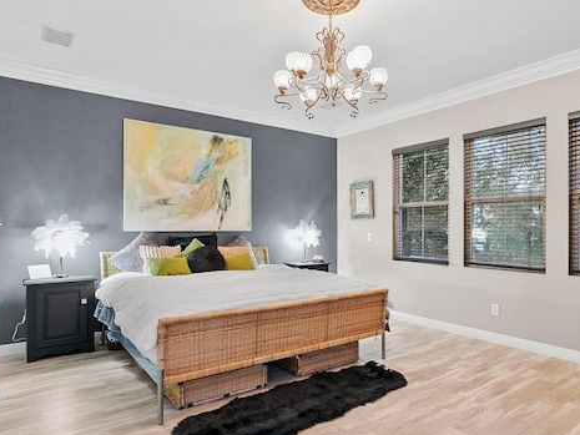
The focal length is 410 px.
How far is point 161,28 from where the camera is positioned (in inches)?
132

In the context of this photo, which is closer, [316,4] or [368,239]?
[316,4]

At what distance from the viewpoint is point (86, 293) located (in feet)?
13.6

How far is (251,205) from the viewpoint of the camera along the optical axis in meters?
5.59

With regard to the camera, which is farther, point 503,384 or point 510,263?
point 510,263

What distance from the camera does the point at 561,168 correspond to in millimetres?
3596

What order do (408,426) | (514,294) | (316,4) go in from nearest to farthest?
(408,426)
(316,4)
(514,294)

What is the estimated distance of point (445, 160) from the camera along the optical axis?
4.77 m

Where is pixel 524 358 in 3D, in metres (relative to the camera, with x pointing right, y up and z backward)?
(2.19, -1.31, -3.56)

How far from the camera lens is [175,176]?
5011 mm

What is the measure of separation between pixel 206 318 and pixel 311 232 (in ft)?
10.8

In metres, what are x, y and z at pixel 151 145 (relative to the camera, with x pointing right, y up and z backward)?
(-1.56, 0.82, -4.90)

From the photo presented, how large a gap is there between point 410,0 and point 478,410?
280cm

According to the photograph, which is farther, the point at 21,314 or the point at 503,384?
the point at 21,314

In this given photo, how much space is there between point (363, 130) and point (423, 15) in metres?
2.97

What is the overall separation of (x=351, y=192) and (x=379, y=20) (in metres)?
3.23

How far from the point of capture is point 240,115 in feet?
18.2

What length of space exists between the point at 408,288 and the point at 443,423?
2832mm

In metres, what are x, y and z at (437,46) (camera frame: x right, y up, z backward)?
(1.27, 1.46, -3.47)

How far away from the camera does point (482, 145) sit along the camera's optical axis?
4.37 meters

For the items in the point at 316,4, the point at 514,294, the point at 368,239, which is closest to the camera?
the point at 316,4

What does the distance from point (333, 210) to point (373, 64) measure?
2.85 m

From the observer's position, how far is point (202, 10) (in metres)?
3.07
